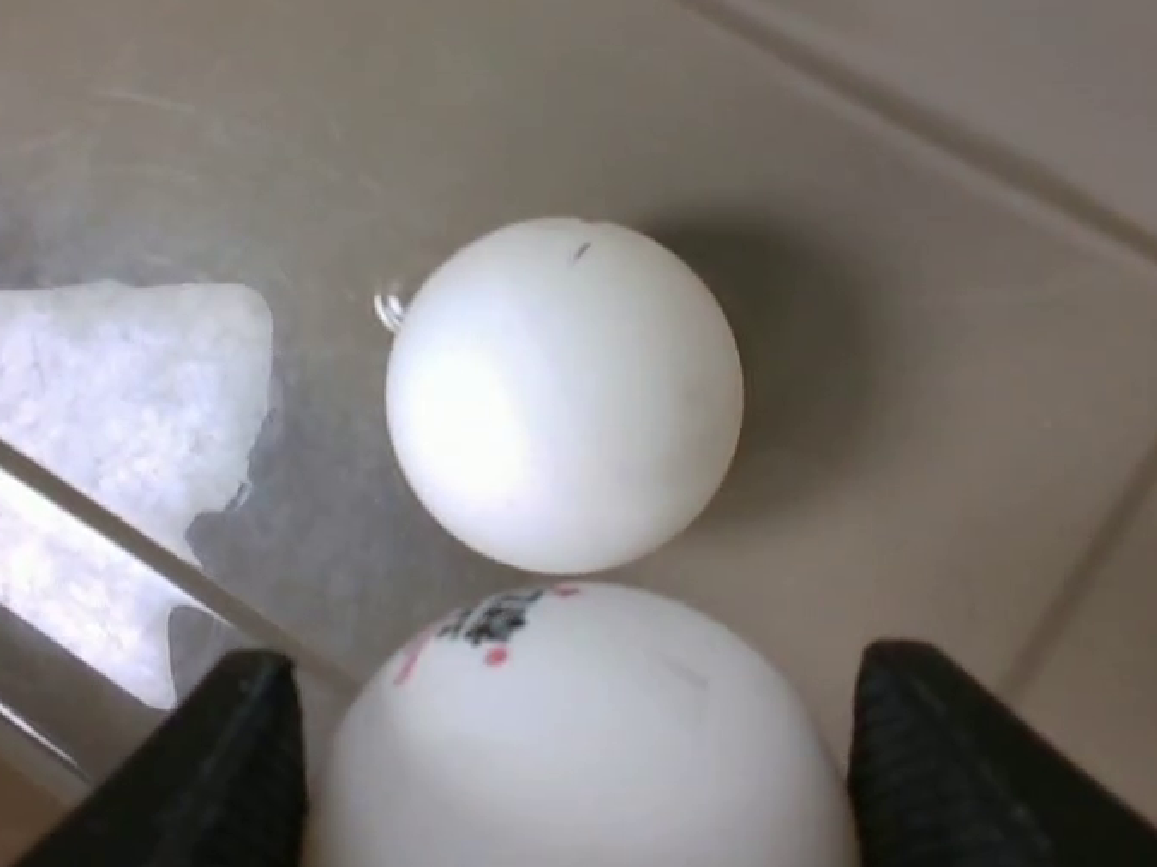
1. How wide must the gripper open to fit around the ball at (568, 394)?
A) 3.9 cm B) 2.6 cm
A
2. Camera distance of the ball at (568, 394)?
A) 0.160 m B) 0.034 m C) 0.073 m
A
